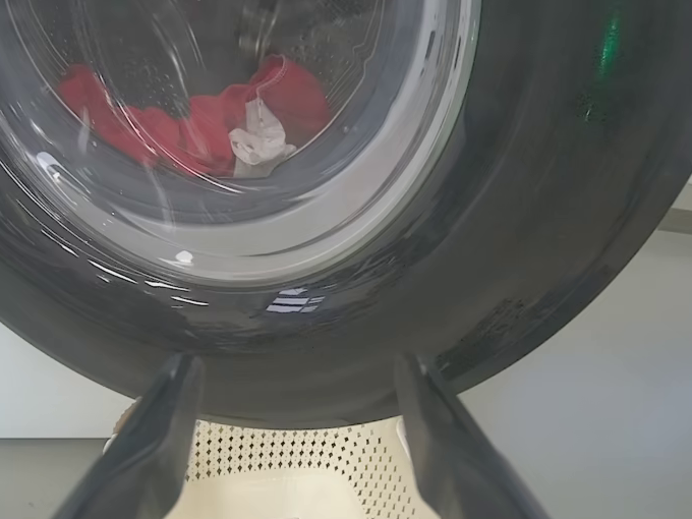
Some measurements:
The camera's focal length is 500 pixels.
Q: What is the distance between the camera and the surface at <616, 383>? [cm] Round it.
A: Roughly 80cm.
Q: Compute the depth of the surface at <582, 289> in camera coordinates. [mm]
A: Roughly 242mm.
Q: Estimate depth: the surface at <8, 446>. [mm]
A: Roughly 501mm.
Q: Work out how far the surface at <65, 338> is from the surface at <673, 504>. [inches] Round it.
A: Roughly 28in.
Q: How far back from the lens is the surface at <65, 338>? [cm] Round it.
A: Roughly 33cm.
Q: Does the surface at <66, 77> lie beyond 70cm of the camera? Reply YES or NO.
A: NO.
